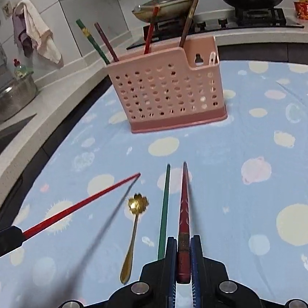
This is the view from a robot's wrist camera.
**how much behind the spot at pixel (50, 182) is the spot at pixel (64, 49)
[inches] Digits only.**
18.6

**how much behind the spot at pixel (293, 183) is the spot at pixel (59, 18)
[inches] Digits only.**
21.1

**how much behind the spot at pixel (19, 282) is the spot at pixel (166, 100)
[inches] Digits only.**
5.0

